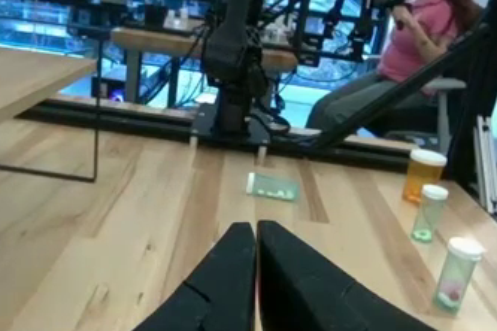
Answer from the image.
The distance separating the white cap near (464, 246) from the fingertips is 36.7 cm.
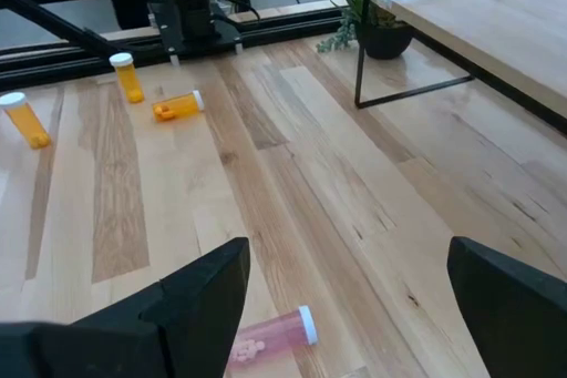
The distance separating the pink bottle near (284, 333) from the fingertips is 16.9 cm.
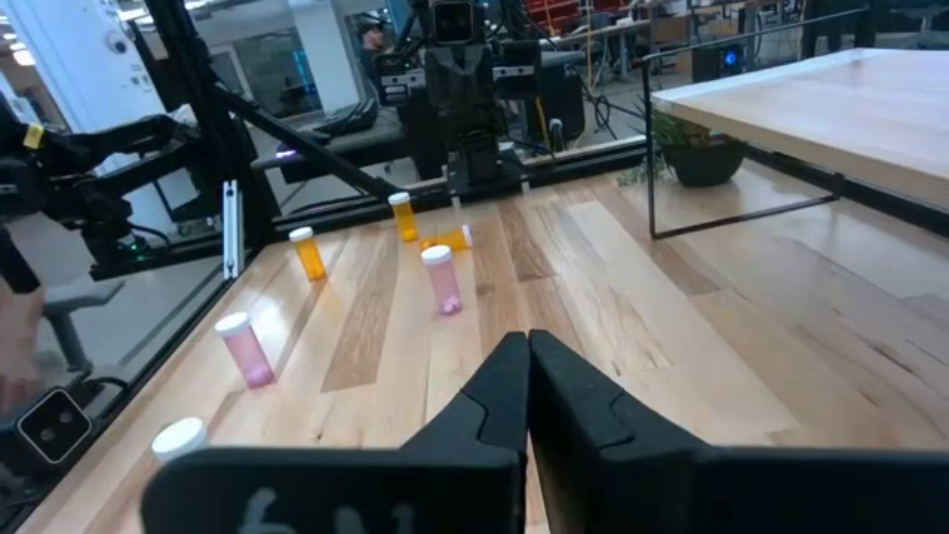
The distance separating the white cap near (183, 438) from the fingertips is 25.3 cm.
